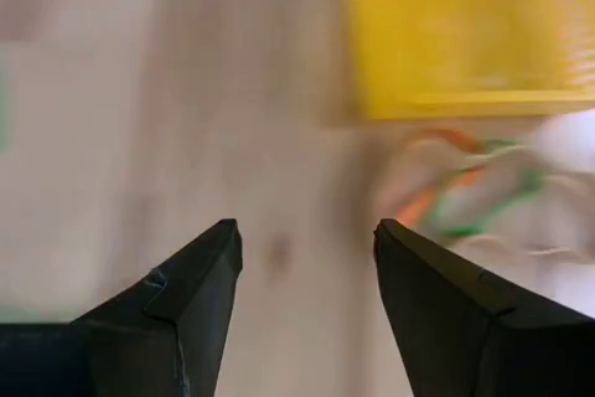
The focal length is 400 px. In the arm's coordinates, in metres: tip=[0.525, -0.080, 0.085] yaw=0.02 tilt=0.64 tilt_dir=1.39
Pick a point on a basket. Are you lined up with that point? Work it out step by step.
Basket: at (502, 36)
Spot straight below the gripper: (271, 257)
Error right in the image: about 0.138 m
Error up in the image: about 0.129 m
Image right, in the arm's axes = (cos(yaw), sin(yaw)) = (cos(0.02), sin(0.02)) = (1.000, 0.020)
Image up, in the arm's axes = (-sin(yaw), cos(yaw)) = (-0.020, 1.000)
Move = error right * image right + error up * image up = 0.138 * (1.000, 0.020) + 0.129 * (-0.020, 1.000) = (0.135, 0.132) m
Goal = tip + move = (0.525, -0.080) + (0.135, 0.132) = (0.660, 0.052) m
Length of the move = sqrt(0.135^2 + 0.132^2) = 0.189 m
Lined up (within 0.02 m)? 0.189 >= 0.02, so no
